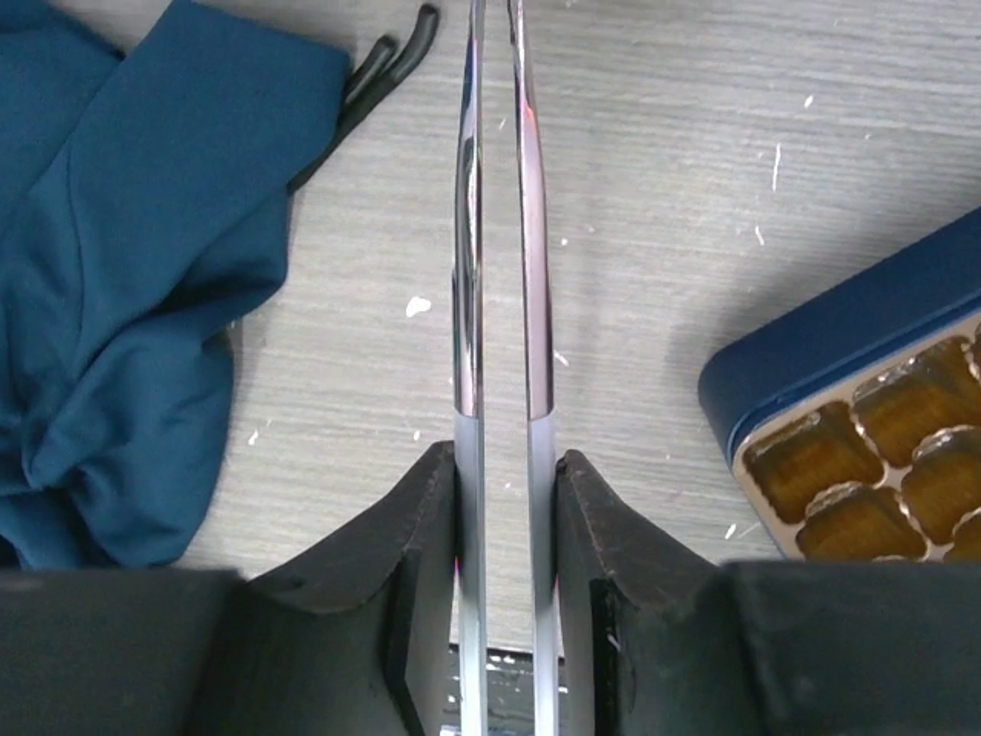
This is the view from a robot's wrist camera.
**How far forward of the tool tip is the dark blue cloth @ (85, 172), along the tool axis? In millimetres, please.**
Around 124 mm.

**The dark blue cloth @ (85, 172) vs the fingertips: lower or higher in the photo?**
Higher.

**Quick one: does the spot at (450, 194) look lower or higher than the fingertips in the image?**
Higher.

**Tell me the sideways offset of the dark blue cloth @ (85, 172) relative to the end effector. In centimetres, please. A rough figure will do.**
Left: 15 cm.

